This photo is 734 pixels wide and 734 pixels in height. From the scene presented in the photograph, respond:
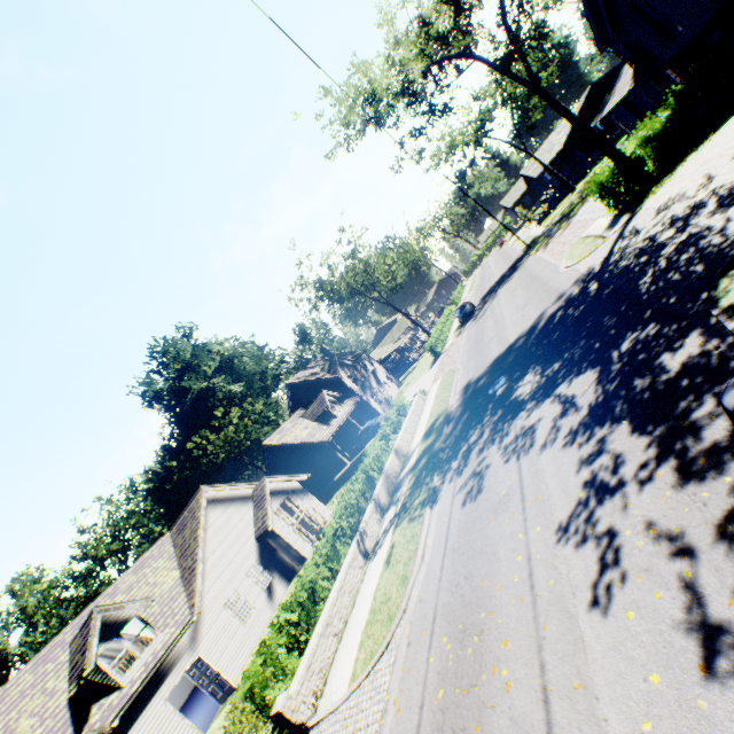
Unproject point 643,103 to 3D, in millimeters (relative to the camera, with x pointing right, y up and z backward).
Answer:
(22476, 21359, -29781)

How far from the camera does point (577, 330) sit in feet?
41.9

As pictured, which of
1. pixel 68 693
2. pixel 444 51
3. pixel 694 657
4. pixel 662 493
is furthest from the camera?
pixel 444 51

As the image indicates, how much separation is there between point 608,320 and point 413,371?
129ft

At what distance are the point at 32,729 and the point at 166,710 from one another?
4745mm

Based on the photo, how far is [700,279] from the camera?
8742 millimetres

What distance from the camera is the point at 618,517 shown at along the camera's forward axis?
5.95 metres

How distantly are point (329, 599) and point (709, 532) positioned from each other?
10.5m

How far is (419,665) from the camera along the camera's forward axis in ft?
24.2

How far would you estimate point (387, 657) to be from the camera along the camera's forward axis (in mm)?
8453

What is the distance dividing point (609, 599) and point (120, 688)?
19246 mm

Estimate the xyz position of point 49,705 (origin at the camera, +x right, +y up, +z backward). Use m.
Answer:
(-12.85, -13.74, -14.88)

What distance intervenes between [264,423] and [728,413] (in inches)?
2686

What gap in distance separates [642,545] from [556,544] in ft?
5.22

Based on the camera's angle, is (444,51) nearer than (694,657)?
No

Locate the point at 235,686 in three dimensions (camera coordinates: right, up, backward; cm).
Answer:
(-574, -1395, -1603)

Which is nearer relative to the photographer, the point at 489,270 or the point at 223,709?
the point at 223,709

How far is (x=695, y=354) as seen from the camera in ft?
23.4

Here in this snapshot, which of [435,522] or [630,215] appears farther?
[630,215]

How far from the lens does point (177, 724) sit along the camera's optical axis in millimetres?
14922

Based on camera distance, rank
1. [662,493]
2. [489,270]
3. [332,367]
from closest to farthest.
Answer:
1. [662,493]
2. [332,367]
3. [489,270]

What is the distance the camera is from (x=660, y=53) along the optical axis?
22.1 metres

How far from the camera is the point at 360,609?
11.2 m
